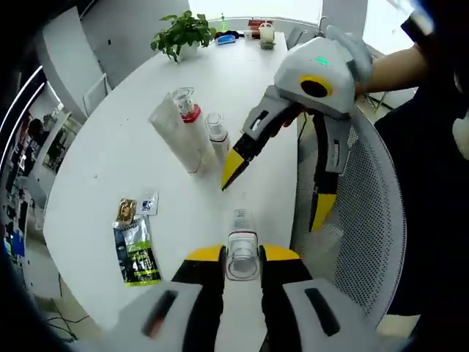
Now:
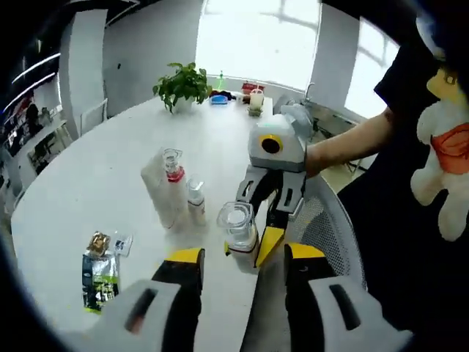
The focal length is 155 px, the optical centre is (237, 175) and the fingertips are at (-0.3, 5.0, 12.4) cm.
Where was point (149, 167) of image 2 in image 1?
[159, 112]
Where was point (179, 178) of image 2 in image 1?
[196, 116]
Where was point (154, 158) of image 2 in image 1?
[163, 103]
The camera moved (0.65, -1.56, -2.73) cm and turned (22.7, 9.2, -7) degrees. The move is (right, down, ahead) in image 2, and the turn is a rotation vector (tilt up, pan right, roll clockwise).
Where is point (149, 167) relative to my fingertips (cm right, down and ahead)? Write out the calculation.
Same point in image 1: (159, 112)
Lens distortion: too large to triangulate
Depth by eye ≈ 20.0 cm
Right of the camera ≈ -12.8 cm
Down from the camera ≈ -1.1 cm
From the fingertips = (right, down, depth) - fingertips = (-12.8, -1.1, 20.0) - (-0.3, 5.0, 12.4) = (-12.5, -6.1, 7.6) cm
Between the fingers? no
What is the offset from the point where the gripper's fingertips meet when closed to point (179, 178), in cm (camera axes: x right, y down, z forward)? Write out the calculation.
Same point in image 1: (196, 116)
Lens distortion: small
Without the rotation = (196, 116) rotated by (-22.7, -9.2, 7) degrees = (176, 173)
Parallax in y = 173 - 178 = -5 px, too small to triangulate
Depth by eye ≈ 27.9 cm
Right of the camera ≈ -10.9 cm
Down from the camera ≈ 0.6 cm
From the fingertips = (right, down, depth) - fingertips = (-10.9, 0.6, 27.9) - (-0.3, 5.0, 12.4) = (-10.6, -4.4, 15.5) cm
Between the fingers? no
